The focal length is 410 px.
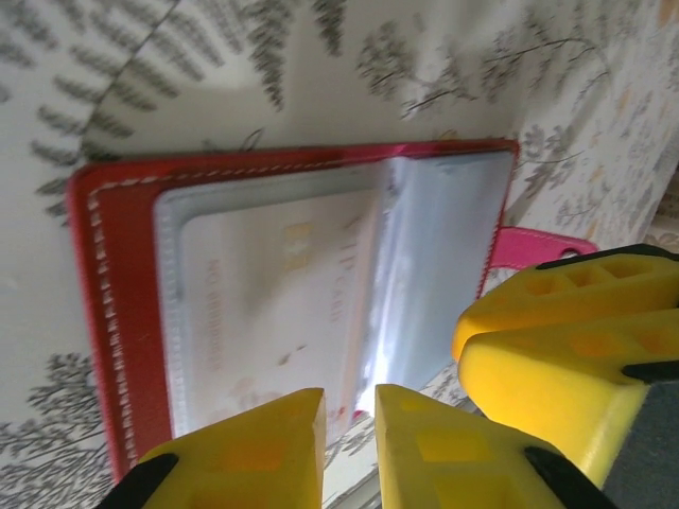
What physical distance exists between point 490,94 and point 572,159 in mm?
118

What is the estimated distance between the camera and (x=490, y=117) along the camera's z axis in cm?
15.2

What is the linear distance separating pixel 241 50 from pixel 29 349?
0.217 ft

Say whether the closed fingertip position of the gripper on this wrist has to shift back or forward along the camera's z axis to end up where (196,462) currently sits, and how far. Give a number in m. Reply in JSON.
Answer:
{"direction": "back", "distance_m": 0.032}

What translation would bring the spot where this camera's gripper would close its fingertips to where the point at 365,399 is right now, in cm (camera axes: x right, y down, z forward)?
(0.6, 1.8, 5.6)

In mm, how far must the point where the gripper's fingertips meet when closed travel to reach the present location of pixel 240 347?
29

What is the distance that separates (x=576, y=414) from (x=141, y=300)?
0.296 feet

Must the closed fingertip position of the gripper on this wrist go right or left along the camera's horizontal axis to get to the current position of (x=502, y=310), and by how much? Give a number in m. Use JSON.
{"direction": "right", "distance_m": 0.043}

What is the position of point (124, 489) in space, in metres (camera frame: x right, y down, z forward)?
(-0.030, 0.032, 0.055)

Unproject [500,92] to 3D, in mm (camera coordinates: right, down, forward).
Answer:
(58, -60, 151)

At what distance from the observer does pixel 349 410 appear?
5.72 inches

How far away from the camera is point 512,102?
16.0cm

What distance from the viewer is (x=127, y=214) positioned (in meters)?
0.069

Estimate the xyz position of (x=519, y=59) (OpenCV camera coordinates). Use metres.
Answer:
(0.065, -0.072, 0.152)

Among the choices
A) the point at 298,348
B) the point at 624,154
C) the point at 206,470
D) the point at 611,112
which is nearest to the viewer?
the point at 206,470

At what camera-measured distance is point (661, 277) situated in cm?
10.9

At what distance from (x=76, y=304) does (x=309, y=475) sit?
5.1 centimetres

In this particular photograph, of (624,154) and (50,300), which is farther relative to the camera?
(624,154)

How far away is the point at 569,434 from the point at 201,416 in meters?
0.082

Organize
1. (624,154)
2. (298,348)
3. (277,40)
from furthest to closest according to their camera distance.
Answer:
(624,154)
(298,348)
(277,40)

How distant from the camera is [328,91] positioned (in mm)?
96

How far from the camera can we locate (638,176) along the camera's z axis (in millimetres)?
380

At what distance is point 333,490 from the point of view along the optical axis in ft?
0.581

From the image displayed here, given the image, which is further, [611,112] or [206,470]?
[611,112]

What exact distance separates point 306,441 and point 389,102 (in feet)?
0.285

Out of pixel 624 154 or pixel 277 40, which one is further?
pixel 624 154

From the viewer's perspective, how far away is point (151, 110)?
71 mm
